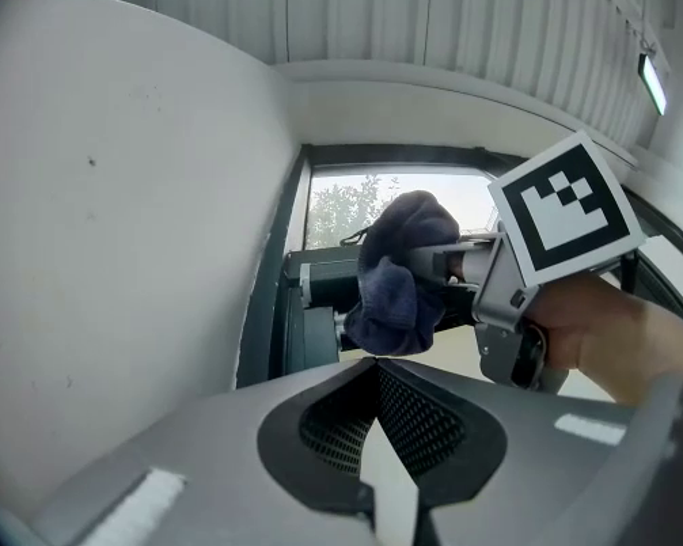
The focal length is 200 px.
Can you tell me which is farther away, the surface at column 492, row 148 or the surface at column 492, row 277?

The surface at column 492, row 148, I'd say.

Distance, the surface at column 405, row 399 to the surface at column 325, row 276?

Estimated: 16.8 centimeters.

Find how much deeper the surface at column 327, row 102 is than the surface at column 405, row 399 in this image.

Roughly 66.0 centimeters.

What is the depth value of the surface at column 325, row 276?

About 23.2 centimeters from the camera.

What distance separates the surface at column 327, row 166 from the camera?

Its depth is about 88.7 centimeters.

Judging from the image, how far is the surface at column 492, row 148 from the surface at column 327, row 166?

Estimated: 96.1 centimeters.

If I'm looking through this camera, how far away is the surface at column 209, row 167?

Looks like 17.4 centimeters.

